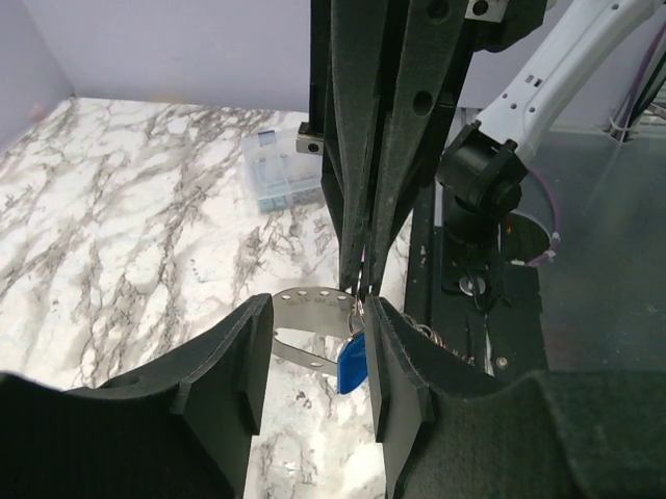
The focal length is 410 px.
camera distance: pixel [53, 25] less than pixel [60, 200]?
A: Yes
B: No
B
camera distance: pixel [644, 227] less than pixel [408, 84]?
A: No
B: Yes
A
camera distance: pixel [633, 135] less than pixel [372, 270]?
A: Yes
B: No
B
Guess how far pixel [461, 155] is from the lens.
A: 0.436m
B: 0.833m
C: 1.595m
A
